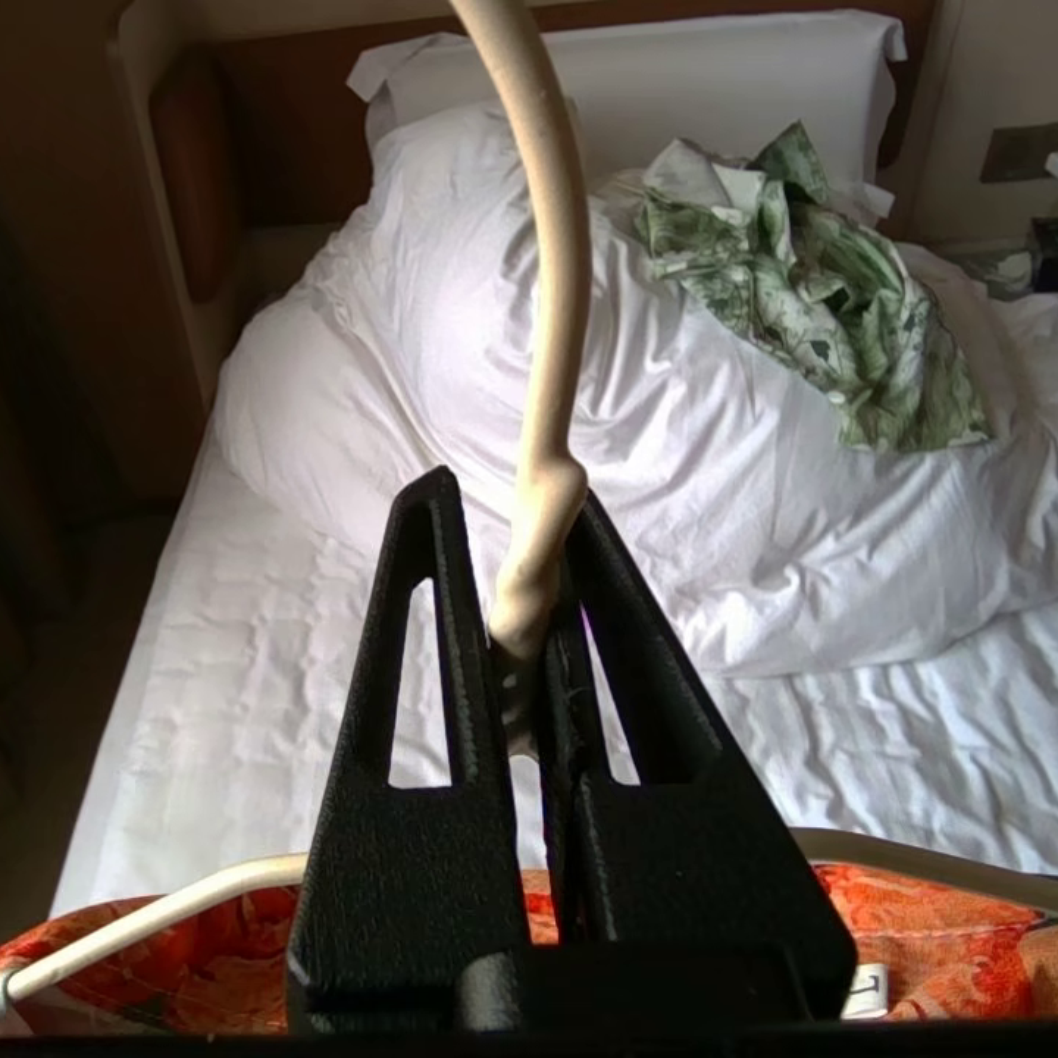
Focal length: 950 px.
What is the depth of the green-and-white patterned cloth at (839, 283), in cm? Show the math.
True span ≈ 16.8 cm
Edges: (757, 347), (891, 243)
Span in the image = √((891 - 757)² + (347 - 243)²) = 170 px
Depth = focal length × true span / span in the image = 950 × 16.8 / 170 = 93.9 cm
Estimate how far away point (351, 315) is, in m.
1.187
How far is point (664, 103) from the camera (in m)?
1.305
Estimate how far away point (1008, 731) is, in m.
0.878
